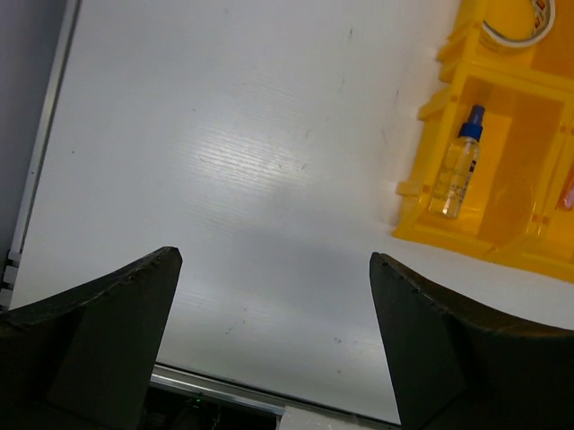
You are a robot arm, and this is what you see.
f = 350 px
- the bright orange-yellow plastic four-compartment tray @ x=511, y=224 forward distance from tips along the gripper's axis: 15 cm
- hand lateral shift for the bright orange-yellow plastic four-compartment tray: 24 cm to the right
